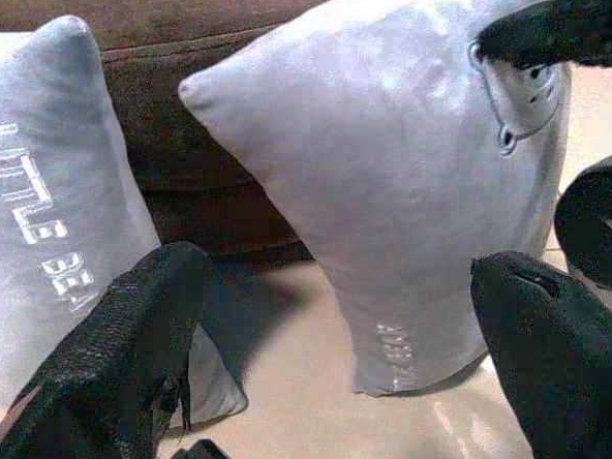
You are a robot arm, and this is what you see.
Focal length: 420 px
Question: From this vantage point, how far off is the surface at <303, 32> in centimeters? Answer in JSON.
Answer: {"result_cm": 24.3}

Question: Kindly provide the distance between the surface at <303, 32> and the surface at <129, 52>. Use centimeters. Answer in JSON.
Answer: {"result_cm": 12.5}

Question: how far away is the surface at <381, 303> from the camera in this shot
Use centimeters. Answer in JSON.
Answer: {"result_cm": 35.4}

